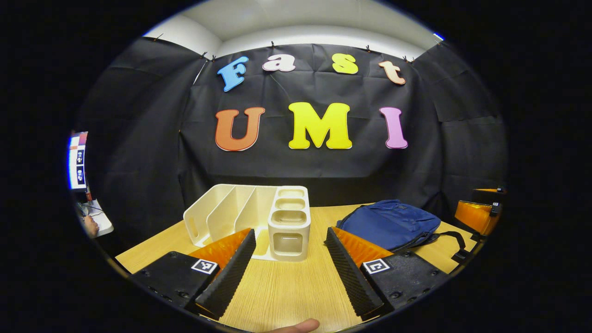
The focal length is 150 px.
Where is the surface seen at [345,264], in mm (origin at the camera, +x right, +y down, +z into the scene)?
(37, 78, 81)

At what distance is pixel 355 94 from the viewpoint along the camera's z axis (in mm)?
748

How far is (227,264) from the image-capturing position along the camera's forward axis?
0.241 feet

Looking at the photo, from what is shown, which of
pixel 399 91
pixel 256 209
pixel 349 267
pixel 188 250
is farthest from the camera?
pixel 399 91

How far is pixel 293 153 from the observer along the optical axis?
765 mm

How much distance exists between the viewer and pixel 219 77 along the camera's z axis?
765mm

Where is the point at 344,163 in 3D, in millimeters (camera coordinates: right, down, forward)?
(270, -37, 763)

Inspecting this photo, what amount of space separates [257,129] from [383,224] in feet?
2.48

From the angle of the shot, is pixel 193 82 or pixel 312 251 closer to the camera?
pixel 312 251

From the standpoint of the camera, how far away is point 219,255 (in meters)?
0.08

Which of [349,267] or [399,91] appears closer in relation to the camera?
[349,267]

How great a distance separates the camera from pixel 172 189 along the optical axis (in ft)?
2.21

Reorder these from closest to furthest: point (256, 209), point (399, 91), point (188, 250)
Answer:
point (188, 250)
point (256, 209)
point (399, 91)

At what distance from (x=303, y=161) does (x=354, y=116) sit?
416 millimetres

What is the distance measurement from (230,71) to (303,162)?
898 mm

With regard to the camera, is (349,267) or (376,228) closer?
(349,267)

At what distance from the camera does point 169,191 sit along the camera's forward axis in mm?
653

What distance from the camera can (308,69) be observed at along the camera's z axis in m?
0.74

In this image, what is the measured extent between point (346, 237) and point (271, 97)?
0.86 meters

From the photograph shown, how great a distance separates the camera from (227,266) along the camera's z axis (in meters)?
0.07

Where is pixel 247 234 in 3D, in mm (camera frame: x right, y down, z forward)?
(-46, 73, 127)

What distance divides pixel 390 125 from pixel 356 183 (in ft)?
1.45

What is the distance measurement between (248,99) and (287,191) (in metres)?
0.68
